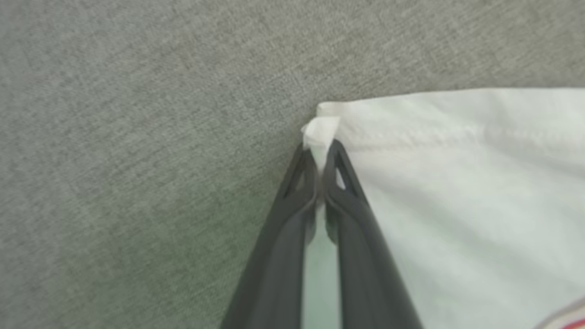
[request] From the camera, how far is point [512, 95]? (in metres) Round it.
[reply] Roughly 0.09 meters
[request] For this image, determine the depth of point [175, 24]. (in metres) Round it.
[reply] Roughly 0.09 meters
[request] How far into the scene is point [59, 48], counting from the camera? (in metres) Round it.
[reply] Roughly 0.09 meters
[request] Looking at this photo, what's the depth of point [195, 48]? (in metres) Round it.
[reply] Roughly 0.09 meters
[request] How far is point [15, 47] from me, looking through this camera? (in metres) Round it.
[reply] Roughly 0.10 meters
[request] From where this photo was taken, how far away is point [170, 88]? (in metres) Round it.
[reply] Roughly 0.09 meters
